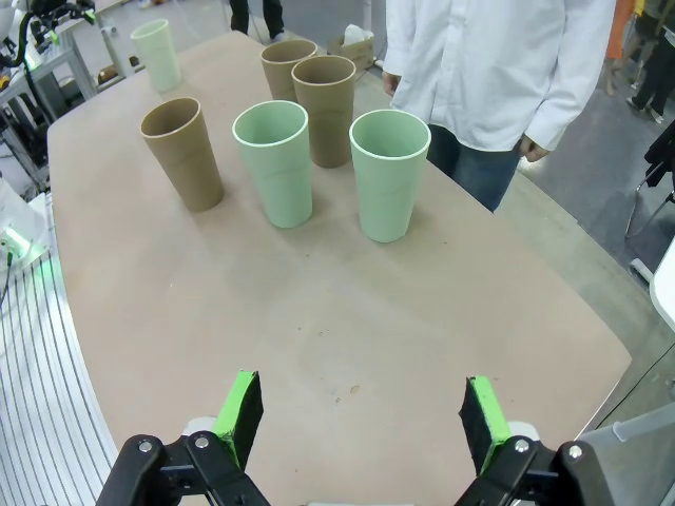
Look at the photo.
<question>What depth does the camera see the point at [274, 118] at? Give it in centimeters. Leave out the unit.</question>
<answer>44.8</answer>
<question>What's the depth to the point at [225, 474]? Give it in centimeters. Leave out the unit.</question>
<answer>7.7</answer>
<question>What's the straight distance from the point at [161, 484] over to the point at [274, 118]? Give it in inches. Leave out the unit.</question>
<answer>17.4</answer>
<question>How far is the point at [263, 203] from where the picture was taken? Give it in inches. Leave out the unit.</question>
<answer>19.8</answer>
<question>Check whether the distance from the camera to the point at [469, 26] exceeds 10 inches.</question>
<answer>Yes.</answer>
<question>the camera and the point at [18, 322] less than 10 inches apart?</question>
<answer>No.</answer>
